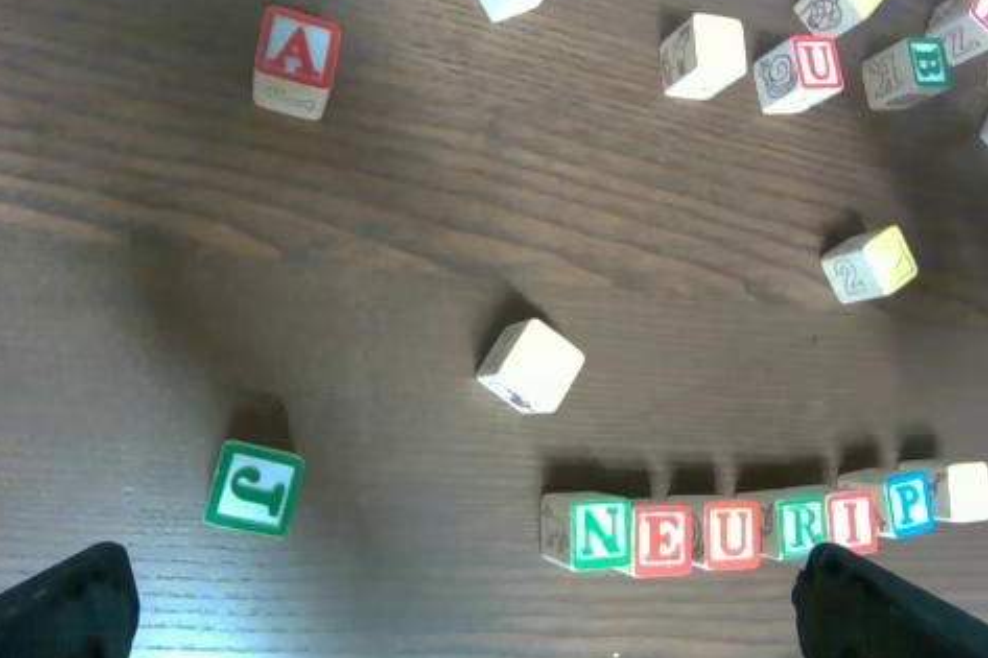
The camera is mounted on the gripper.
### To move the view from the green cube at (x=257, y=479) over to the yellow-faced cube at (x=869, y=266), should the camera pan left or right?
right

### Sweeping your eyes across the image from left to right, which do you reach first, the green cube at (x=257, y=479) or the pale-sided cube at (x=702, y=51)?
the green cube

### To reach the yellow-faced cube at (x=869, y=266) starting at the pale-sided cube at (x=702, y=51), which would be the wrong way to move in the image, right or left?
left

